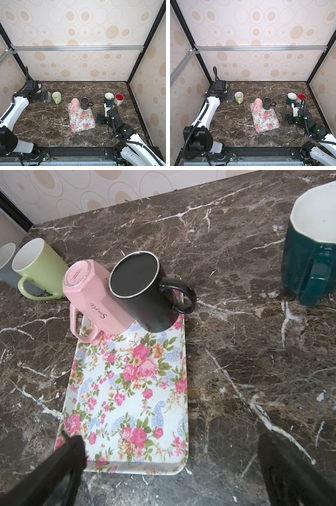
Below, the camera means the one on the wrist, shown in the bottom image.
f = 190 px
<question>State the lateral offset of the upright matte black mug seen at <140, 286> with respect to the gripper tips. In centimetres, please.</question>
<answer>left 4.1</answer>
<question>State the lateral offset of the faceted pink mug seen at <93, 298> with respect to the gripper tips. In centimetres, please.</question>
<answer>left 11.6</answer>
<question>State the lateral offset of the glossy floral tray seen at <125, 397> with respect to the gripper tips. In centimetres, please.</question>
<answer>left 7.2</answer>
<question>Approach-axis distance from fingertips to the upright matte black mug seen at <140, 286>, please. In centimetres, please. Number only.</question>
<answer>18.9</answer>
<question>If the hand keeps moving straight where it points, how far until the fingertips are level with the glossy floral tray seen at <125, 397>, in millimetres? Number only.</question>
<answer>164</answer>
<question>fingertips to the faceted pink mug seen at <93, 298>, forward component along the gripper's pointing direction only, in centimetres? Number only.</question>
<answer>21.4</answer>
